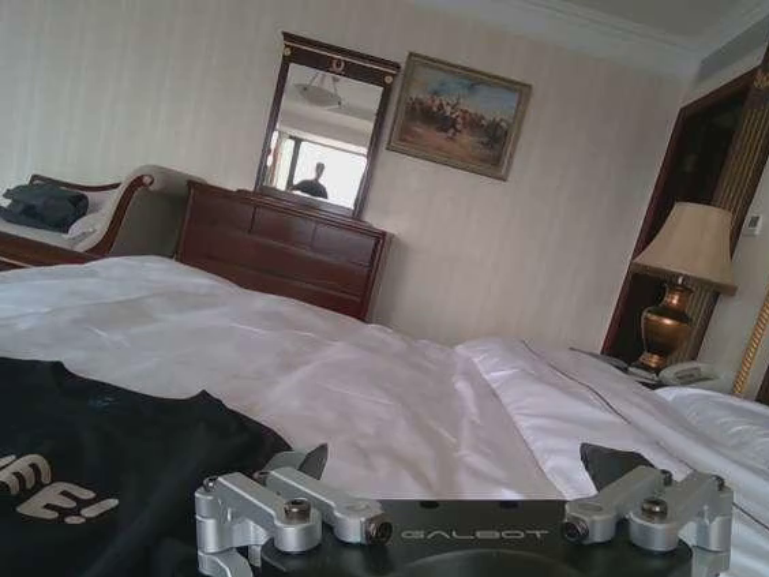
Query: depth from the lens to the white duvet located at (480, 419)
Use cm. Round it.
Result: 91 cm.
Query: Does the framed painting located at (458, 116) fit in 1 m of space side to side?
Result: Yes.
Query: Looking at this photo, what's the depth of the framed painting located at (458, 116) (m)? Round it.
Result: 3.38 m.
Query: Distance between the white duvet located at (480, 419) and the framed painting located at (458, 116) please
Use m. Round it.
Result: 2.90 m.
